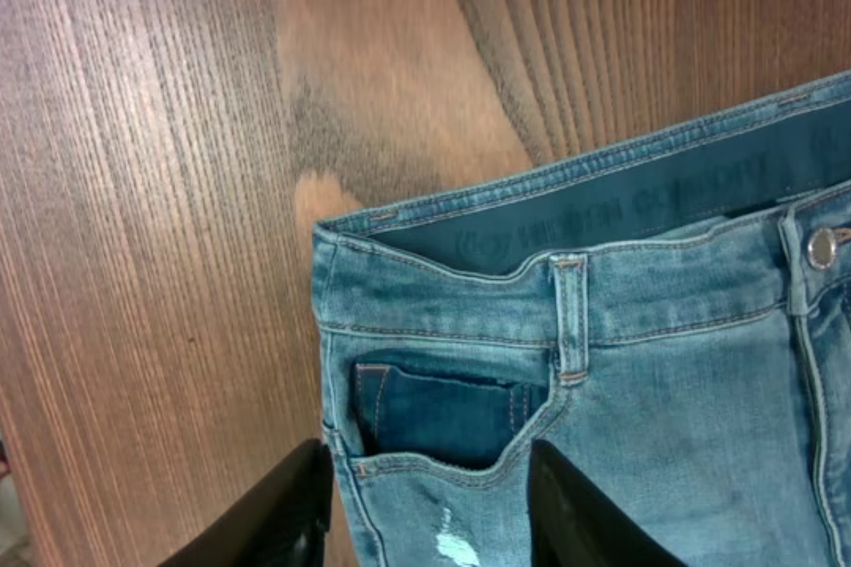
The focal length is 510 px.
1. Where is the waistband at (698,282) left-right relative to the gripper fingers, and how far (millimeters)?
right 104 mm
2. The denim, left or right of the fingertips, and how much (millimeters)?
right 60 mm
3. Give the along-axis distance from the fingertip plane to the denim. I need it in millimeters.
roughly 103 mm
4. Ignoring left-right and up-down, how far ahead of the fingers along the tool axis is the waistband (millimeters)?
roughly 107 mm
